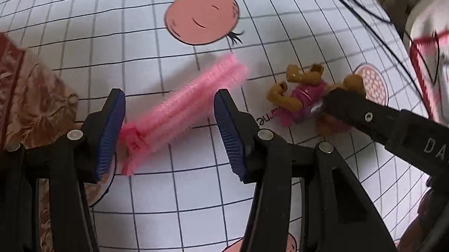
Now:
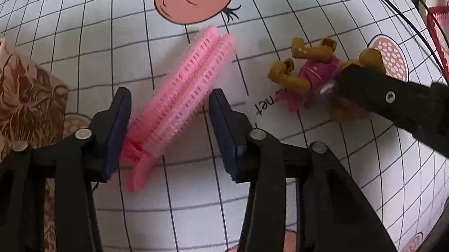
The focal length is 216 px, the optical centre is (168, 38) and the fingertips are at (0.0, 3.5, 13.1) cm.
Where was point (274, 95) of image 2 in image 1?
[269, 113]
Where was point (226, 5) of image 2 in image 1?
[231, 30]
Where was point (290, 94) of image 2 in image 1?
[284, 112]
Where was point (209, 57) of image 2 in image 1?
[214, 77]
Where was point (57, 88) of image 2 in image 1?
[71, 97]
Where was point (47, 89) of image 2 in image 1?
[62, 98]
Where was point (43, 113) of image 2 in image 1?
[58, 121]
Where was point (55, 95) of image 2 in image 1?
[68, 104]
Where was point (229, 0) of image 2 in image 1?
[234, 25]
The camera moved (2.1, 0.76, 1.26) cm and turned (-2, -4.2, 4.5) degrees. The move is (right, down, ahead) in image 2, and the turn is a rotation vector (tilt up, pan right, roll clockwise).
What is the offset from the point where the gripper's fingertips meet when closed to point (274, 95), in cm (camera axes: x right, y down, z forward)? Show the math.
Match in image 1: (269, 113)
Lens distortion: too large to triangulate
Estimated depth ≈ 12.1 cm
Right of the camera ≈ 6.7 cm
Down from the camera ≈ 3.6 cm
Offset = (right, down, depth) − fingertips = (6.7, 3.6, 12.1) − (0.0, 3.5, 13.1) = (6.7, 0.1, -1.0) cm
Between the fingers? no
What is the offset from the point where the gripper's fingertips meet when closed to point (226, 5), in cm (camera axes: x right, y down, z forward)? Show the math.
Match in image 1: (231, 30)
Lens distortion: small
Corrected for the turn = (231, 30) rotated by (2, 4.2, -4.5) degrees = (248, 16)
Shift in x = 248 − 226 = 22 px
Pixels from centre = 248 − 168 = 80 px
Depth = (focal length × move right − pixels from centre × move ahead) / shift = (216 × 2.1 − 80 × 1.26) / 22 = (453.6 − 100.8) / 22 = 352.8 / 22 = 16.0 cm
Right of the camera ≈ 4.5 cm
Down from the camera ≈ -2.5 cm
Offset = (right, down, depth) − fingertips = (4.5, -2.5, 16.0) − (0.0, 3.5, 13.1) = (4.5, -6.0, 2.9) cm
Between the fingers? no
